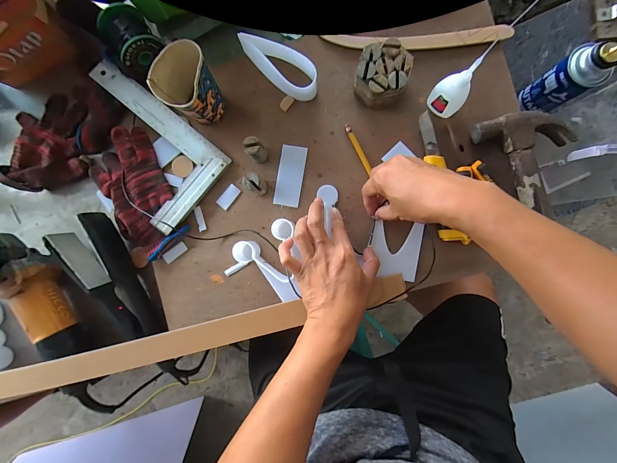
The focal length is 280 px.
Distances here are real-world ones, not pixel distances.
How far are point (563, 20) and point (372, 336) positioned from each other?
1.084m

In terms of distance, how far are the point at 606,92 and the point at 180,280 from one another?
67.5 cm

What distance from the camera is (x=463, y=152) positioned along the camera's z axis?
0.399 metres

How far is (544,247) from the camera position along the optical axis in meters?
0.240

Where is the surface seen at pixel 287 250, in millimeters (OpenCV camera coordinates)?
(-28, 25, 362)

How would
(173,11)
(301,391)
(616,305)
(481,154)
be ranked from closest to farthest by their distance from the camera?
(616,305) < (301,391) < (481,154) < (173,11)

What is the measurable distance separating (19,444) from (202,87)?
5.841 ft

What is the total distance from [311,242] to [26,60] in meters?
0.545

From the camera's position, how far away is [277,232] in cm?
42.5

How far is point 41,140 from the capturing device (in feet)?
1.540

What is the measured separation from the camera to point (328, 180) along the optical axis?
0.428 m

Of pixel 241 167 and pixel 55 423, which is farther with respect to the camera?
pixel 55 423

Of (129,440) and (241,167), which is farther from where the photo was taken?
(129,440)

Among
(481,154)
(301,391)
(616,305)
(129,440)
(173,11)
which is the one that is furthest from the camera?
(129,440)

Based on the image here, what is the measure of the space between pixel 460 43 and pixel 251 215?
39.7cm

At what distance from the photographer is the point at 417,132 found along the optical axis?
41.3 cm

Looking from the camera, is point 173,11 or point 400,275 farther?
point 173,11

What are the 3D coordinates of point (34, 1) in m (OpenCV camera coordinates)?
(-0.376, -0.316, 0.383)

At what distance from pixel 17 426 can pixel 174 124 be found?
1.664m

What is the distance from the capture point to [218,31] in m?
0.463

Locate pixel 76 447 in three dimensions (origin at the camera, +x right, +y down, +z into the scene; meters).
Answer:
(-0.911, 0.850, 1.095)

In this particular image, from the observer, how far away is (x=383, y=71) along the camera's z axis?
0.374 metres

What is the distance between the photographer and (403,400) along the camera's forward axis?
0.376 m
